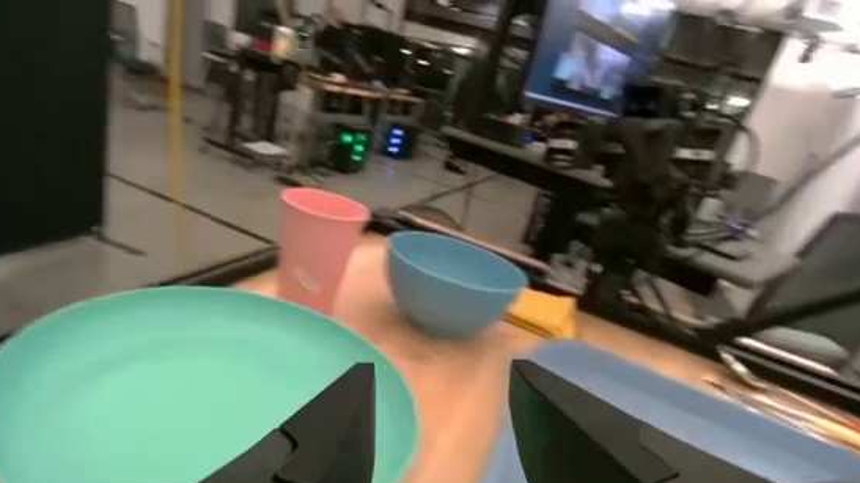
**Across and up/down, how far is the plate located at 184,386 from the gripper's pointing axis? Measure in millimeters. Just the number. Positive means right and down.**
-154, 128

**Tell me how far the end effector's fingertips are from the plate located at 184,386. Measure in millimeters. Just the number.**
291

